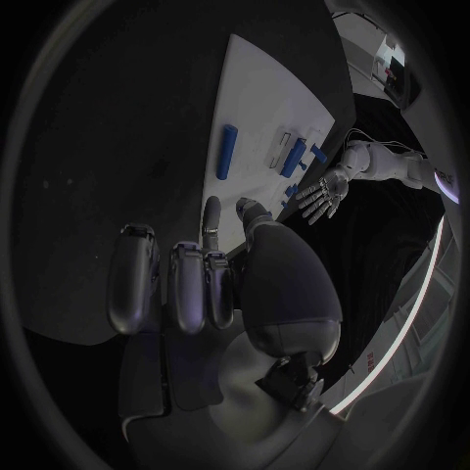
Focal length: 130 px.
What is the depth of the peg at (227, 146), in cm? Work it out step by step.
True span ≈ 5.0 cm
Endpoints: (221, 179), (231, 126)
Span in the image = √((231 - 221)² + (179 - 126)²) = 54 px
Depth = focal length × true span / span in the image = 130 × 5.0 / 54 = 12.0 cm
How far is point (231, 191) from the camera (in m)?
0.20
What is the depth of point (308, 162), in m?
0.34
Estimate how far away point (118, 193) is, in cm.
9.4
